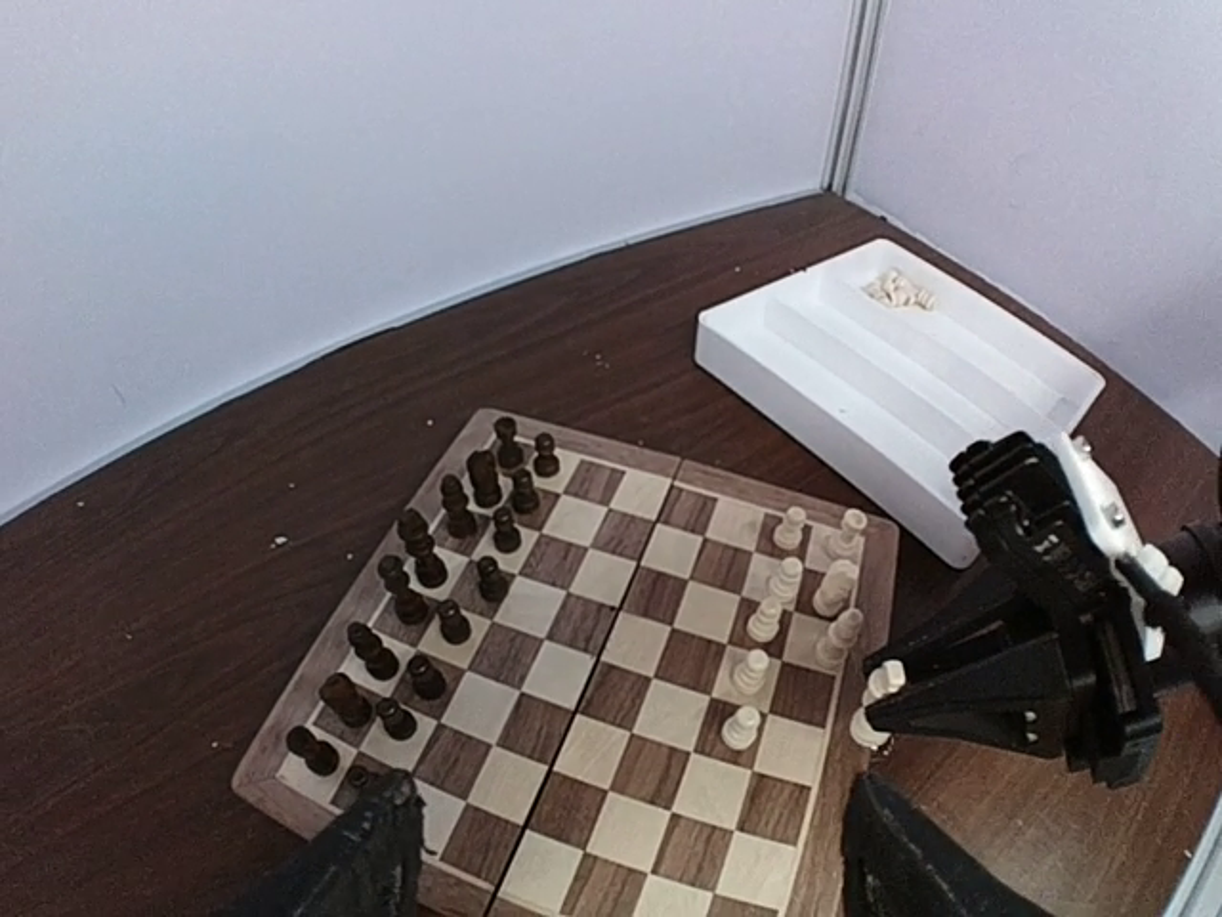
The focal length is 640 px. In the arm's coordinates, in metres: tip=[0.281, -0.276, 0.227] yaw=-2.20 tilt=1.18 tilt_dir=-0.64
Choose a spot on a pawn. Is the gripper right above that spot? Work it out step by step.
Pawn: at (319, 755)
Going straight down, the gripper lands at: (620, 915)
Offset right in the image ≈ -0.141 m
Offset up in the image ≈ 0.057 m
Image right, in the arm's axes = (cos(yaw), sin(yaw)) = (cos(-2.20), sin(-2.20)) = (-0.589, -0.808)
Image up, in the arm's axes = (-sin(yaw), cos(yaw)) = (0.808, -0.589)
Move = offset right × image right + offset up × image up = -0.141 × (-0.589, -0.808) + 0.057 × (0.808, -0.589) = (0.129, 0.080) m
New position = tip + move = (0.281, -0.276) + (0.129, 0.080) = (0.410, -0.196) m
Distance to move = √(0.129² + 0.080²) = 0.152 m
Lined up (within 0.02 m)? 0.152 ≥ 0.02, so no
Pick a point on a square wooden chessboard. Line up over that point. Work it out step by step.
Square wooden chessboard: at (583, 788)
Going straight down, the gripper lands at: (620, 915)
Offset right in the image ≈ -0.018 m
Offset up in the image ≈ 0.056 m
Image right, in the arm's axes = (cos(yaw), sin(yaw)) = (cos(-2.20), sin(-2.20)) = (-0.589, -0.808)
Image up, in the arm's axes = (-sin(yaw), cos(yaw)) = (0.808, -0.589)
Move = offset right × image right + offset up × image up = -0.018 × (-0.589, -0.808) + 0.056 × (0.808, -0.589) = (0.056, -0.018) m
New position = tip + move = (0.281, -0.276) + (0.056, -0.018) = (0.337, -0.294) m
Distance to move = √(0.056² + (-0.018)²) = 0.059 m
Lined up already (within 0.02 m)? 0.059 ≥ 0.02, so no
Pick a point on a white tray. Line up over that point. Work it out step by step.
White tray: at (884, 390)
Going straight down, the gripper lands at: (620, 915)
Offset right in the image ≈ 0.199 m
Offset up in the image ≈ 0.347 m
Image right, in the arm's axes = (cos(yaw), sin(yaw)) = (cos(-2.20), sin(-2.20)) = (-0.589, -0.808)
Image up, in the arm's axes = (-sin(yaw), cos(yaw)) = (0.808, -0.589)
Move = offset right × image right + offset up × image up = 0.199 × (-0.589, -0.808) + 0.347 × (0.808, -0.589) = (0.163, -0.365) m
New position = tip + move = (0.281, -0.276) + (0.163, -0.365) = (0.444, -0.641) m
Distance to move = √(0.163² + (-0.365)²) = 0.400 m
Lined up already (within 0.02 m)? 0.400 ≥ 0.02, so no
